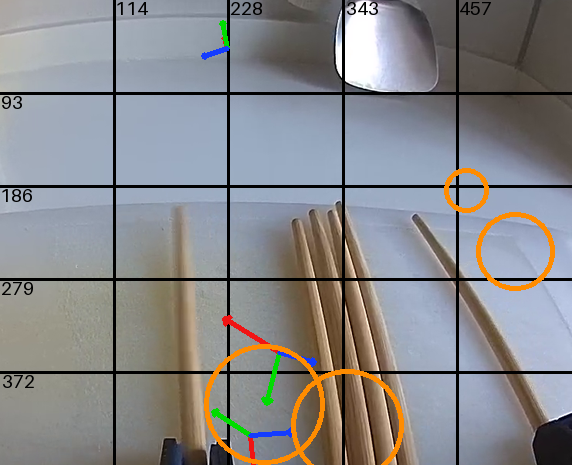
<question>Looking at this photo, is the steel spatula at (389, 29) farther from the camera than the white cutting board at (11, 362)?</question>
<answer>Yes.</answer>
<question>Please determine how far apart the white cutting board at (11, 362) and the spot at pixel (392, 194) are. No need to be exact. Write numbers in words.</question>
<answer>Twenty-one centimetres.</answer>
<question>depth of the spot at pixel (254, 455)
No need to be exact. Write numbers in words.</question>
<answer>Twelve centimetres.</answer>
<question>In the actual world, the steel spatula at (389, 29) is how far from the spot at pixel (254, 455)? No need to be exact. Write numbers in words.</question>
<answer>Thirty-five centimetres.</answer>
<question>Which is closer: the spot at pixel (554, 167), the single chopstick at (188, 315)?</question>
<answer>The single chopstick at (188, 315).</answer>
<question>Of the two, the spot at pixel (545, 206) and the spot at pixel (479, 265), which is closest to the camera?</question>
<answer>The spot at pixel (479, 265).</answer>
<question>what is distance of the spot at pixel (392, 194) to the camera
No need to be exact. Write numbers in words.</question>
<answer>Twenty-six centimetres.</answer>
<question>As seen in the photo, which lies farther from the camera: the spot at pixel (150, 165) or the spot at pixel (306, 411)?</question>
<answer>The spot at pixel (150, 165).</answer>
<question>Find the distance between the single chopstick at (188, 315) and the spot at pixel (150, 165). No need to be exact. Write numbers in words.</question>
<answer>Twelve centimetres.</answer>
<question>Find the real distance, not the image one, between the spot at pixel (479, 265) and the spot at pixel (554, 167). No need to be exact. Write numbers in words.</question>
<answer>Twenty-three centimetres.</answer>
